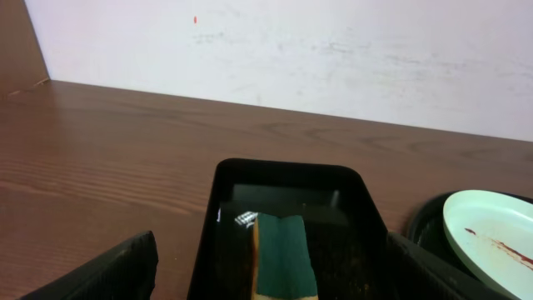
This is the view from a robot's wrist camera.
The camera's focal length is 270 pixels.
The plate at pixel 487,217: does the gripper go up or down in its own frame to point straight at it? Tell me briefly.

Shift down.

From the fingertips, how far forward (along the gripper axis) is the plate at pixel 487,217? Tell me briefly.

21.4 cm from the fingertips.

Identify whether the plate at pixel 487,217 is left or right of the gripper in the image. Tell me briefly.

Right for the plate at pixel 487,217.

